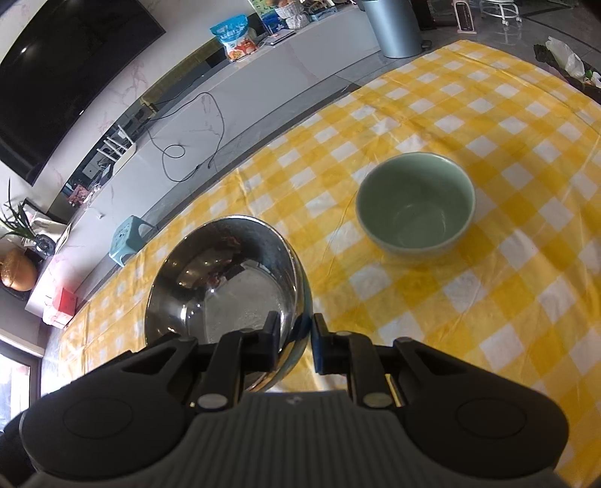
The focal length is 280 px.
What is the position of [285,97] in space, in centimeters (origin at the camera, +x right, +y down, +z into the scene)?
(-5.1, -76.5, 123.0)

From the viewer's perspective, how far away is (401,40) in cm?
97.8

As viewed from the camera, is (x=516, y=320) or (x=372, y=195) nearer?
(x=516, y=320)

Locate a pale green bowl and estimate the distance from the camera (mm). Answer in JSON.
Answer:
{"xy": [415, 204], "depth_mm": 229}

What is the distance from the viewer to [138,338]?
0.340 m

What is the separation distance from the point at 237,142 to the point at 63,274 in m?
1.431

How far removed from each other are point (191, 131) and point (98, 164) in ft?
2.157

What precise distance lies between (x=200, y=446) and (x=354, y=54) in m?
1.568

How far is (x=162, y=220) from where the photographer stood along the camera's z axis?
4.118ft

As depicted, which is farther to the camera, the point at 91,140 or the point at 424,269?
the point at 91,140

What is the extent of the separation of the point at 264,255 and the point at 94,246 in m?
1.682

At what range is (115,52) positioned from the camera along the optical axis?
2.823 feet

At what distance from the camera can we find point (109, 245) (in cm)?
141.1

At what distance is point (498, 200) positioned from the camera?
204 millimetres

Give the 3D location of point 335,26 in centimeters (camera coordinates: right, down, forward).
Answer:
(19.1, -109.8, 102.8)

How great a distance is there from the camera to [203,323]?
182 millimetres

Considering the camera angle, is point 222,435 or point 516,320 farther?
point 516,320

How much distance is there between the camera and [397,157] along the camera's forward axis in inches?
8.43
